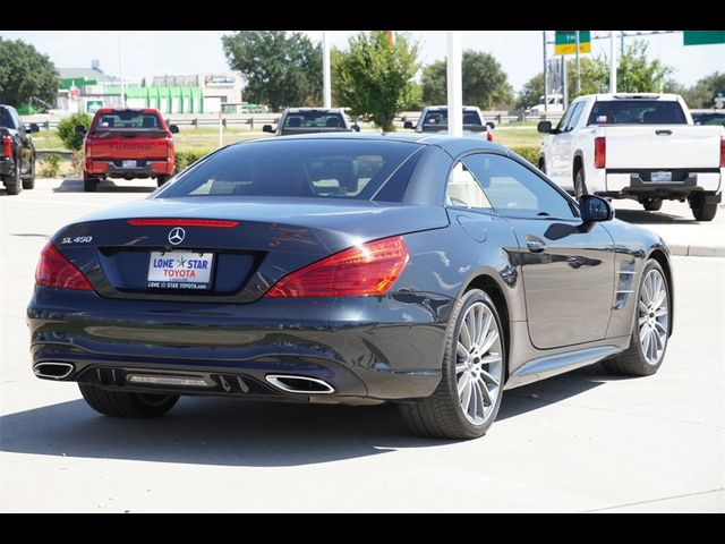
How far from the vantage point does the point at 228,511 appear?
549cm

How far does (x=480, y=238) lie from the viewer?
7012 millimetres

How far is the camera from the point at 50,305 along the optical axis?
6.66 meters

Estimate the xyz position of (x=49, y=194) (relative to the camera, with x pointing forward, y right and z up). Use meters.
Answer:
(30.67, -6.54, 1.62)

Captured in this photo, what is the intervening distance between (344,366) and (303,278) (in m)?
0.42

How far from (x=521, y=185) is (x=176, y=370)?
8.45 feet

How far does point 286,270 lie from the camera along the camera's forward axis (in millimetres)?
6223

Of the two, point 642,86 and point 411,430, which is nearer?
point 411,430

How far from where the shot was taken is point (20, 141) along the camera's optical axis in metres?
30.4

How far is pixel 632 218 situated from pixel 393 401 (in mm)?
17765

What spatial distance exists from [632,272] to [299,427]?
8.12ft

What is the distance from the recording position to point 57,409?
7.80 m

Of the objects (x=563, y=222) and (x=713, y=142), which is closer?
(x=563, y=222)

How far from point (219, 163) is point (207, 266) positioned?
1314 millimetres

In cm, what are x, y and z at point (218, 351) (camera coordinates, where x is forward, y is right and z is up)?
(626, -62, -34)

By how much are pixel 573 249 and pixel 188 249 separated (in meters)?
2.47

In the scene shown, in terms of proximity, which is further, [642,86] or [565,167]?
[642,86]

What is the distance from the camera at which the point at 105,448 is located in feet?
22.2

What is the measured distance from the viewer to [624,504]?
5.66m

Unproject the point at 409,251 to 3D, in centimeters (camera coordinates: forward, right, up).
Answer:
(648, 21, 9)

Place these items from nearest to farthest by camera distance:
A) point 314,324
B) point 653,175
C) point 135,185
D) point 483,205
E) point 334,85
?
1. point 314,324
2. point 483,205
3. point 653,175
4. point 135,185
5. point 334,85

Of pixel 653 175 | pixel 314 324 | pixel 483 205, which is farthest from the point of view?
pixel 653 175

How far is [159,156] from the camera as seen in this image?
3152cm
